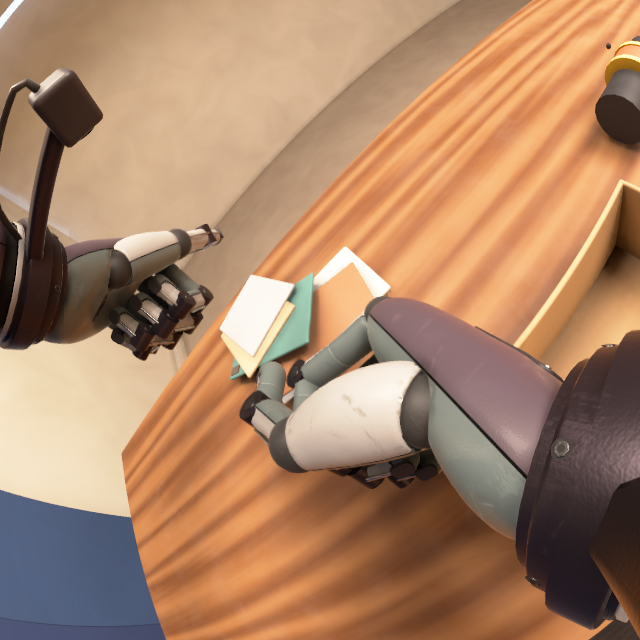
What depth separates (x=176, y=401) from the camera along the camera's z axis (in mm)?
452

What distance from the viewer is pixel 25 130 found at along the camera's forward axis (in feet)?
4.66

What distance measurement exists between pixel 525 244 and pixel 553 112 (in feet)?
0.66

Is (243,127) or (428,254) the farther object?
(243,127)

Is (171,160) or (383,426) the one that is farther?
(171,160)

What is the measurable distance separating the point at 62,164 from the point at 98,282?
2.71 metres

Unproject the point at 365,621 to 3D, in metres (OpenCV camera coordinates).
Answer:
(0.035, 0.235, 0.175)

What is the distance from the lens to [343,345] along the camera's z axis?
0.465 ft

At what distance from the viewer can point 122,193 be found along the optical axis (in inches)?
84.33

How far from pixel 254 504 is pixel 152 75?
9.028 ft

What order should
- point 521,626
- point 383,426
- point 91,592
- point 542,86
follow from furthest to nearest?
1. point 91,592
2. point 542,86
3. point 521,626
4. point 383,426

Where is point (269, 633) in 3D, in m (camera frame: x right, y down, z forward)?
(-0.049, 0.301, 0.208)

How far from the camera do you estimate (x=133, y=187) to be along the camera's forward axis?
7.102 ft

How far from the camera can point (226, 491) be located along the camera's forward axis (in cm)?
31.8

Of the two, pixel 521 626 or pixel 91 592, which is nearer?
pixel 521 626

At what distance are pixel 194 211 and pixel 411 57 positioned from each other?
2332 mm

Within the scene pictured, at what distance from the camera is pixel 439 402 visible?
72 mm

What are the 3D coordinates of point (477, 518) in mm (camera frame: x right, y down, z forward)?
(106, 134, 174)

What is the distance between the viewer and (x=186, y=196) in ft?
7.99

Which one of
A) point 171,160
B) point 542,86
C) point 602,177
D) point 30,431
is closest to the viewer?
point 602,177

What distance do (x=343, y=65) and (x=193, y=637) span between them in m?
3.45

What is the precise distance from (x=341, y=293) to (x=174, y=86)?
2600 millimetres

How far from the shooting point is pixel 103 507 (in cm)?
81.1
